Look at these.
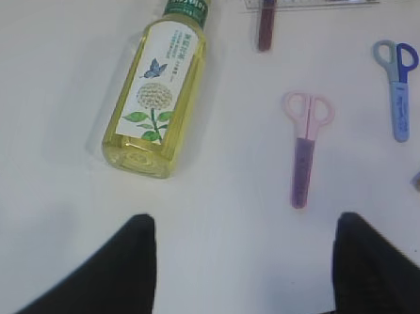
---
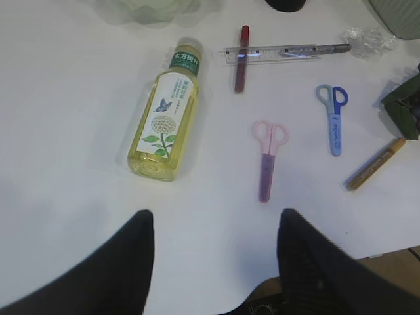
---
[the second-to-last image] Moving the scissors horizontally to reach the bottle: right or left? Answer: Left.
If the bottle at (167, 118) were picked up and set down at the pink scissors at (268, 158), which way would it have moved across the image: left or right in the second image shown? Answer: Right.
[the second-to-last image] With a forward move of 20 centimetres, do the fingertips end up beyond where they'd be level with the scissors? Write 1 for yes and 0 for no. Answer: 0
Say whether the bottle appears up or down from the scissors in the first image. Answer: Down.
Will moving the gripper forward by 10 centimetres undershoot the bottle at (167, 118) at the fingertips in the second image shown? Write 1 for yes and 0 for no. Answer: 1
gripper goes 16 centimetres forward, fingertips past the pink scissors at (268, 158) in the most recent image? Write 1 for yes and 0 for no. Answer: 0
